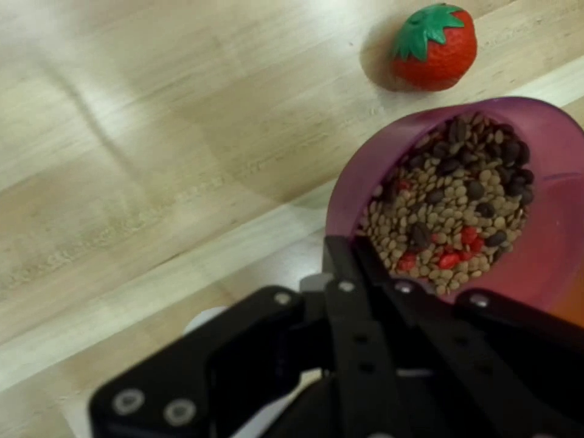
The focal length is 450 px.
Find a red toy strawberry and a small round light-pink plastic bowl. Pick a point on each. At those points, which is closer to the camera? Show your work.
Red toy strawberry: pixel (452, 58), depth ≈ 23.3 cm
Small round light-pink plastic bowl: pixel (558, 213), depth ≈ 20.9 cm
Comparison: 20.9 < 23.3
Closer: small round light-pink plastic bowl
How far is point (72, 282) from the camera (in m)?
0.263
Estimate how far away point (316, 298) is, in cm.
12.8
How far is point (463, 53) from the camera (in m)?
0.233
